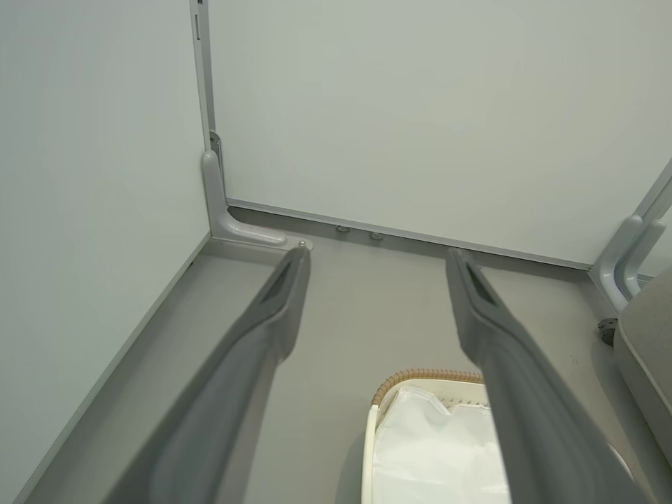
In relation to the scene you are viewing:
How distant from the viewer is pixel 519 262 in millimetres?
944

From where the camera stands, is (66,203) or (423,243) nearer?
(66,203)

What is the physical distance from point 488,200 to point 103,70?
2.410ft

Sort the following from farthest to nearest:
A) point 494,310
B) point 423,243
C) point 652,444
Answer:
point 423,243 → point 652,444 → point 494,310

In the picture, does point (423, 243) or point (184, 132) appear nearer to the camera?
point (184, 132)

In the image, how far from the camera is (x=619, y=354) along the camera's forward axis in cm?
60.3

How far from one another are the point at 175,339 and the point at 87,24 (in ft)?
1.621

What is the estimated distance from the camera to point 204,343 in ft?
2.141

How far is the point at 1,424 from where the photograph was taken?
0.335 m

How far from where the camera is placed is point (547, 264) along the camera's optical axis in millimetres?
864

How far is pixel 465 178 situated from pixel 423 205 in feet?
0.383

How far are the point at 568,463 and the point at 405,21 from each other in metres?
0.722

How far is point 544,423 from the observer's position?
0.197 feet

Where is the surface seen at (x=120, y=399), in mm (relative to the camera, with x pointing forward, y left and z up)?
(555, 345, -236)

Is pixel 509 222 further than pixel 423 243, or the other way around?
pixel 423 243

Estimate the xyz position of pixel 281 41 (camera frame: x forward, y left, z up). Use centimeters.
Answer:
(66.5, 10.2, 40.0)

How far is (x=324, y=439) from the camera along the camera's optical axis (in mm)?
530

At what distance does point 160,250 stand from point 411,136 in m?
0.532

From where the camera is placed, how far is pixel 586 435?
56mm

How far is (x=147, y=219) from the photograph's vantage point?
54.3cm

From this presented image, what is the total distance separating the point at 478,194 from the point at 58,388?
2.676 ft

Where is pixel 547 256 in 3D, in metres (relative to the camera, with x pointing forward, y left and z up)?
(0.848, -0.560, -0.011)

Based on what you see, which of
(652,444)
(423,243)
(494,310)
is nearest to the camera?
(494,310)
